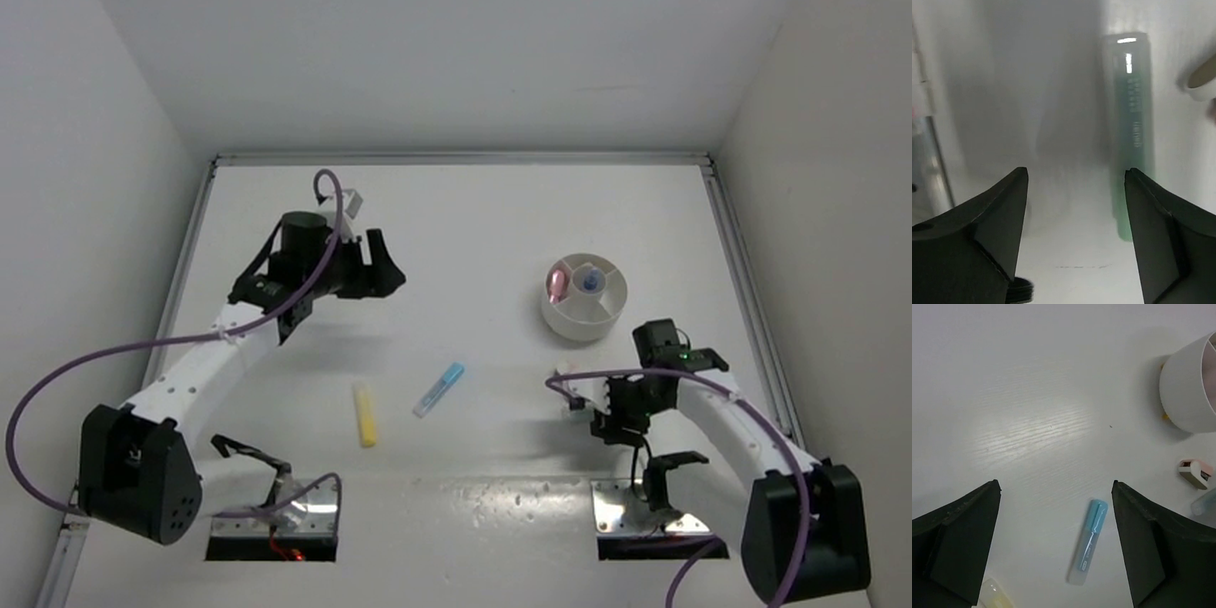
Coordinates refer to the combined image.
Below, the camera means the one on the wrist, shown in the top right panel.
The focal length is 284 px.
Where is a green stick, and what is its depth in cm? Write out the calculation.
Position in the image: (1129, 125)
Edges: (1110, 138), (1152, 135)
Apparent span = √((1152 − 1110)² + (138 − 135)²) = 42 px
True span ≈ 2.4 cm
Distance from the camera = focal length × true span ÷ apparent span = 284 × 2.4 ÷ 42 = 16.2 cm
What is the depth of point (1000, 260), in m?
0.098
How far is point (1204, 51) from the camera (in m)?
0.145
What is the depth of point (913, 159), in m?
0.162
